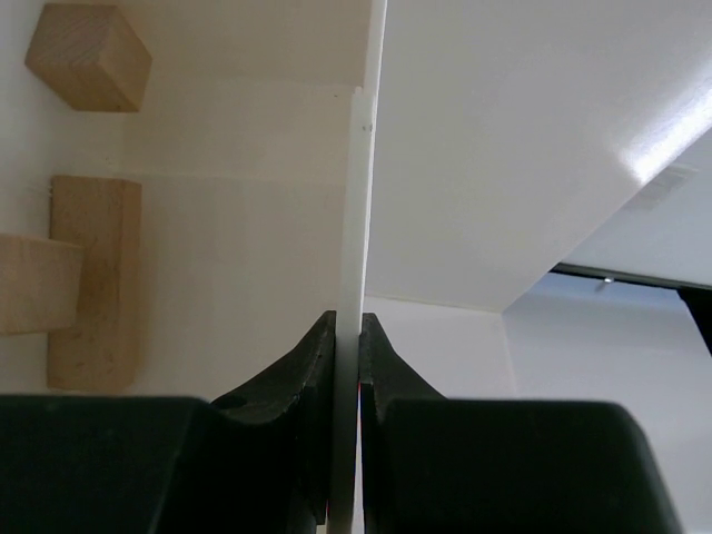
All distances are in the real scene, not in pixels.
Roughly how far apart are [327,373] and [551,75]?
15.71 inches

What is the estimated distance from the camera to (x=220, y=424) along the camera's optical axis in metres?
0.04

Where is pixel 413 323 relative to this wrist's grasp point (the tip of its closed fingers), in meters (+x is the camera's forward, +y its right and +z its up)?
(0.602, 0.087, -0.083)

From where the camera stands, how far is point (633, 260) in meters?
0.81

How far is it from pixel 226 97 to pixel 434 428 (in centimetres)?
23.0

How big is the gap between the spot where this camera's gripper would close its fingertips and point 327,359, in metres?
0.05

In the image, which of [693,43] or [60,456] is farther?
[693,43]

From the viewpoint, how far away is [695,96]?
40.8 centimetres

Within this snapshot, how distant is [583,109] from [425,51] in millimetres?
169

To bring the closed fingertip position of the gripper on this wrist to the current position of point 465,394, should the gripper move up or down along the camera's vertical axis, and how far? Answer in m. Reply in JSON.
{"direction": "down", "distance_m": 0.192}

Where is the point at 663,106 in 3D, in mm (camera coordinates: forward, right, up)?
(418, 288, 153)

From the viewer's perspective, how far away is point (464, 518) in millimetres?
29

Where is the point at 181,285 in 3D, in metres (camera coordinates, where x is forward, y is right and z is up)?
(0.223, -0.094, -0.011)

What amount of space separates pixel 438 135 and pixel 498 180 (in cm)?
10.1

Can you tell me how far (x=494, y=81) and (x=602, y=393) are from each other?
615 millimetres

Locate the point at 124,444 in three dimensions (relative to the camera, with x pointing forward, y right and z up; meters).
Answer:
(0.031, -0.018, -0.013)

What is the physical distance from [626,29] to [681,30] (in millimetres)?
43

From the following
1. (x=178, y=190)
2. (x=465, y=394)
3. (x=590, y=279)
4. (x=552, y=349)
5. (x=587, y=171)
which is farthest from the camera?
(x=590, y=279)

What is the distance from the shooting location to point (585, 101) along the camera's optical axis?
417 millimetres

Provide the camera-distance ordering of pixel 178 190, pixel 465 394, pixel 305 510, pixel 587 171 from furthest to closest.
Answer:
pixel 465 394 > pixel 587 171 > pixel 178 190 > pixel 305 510

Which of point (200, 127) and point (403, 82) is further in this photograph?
point (403, 82)

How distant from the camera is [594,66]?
0.39m

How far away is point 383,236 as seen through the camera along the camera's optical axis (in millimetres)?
613

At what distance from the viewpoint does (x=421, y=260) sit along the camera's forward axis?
0.66 meters

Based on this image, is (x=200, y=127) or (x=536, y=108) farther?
(x=536, y=108)

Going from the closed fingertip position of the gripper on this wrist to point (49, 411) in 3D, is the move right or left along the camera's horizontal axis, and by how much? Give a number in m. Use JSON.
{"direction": "left", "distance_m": 0.018}

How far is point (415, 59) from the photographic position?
39.1 centimetres
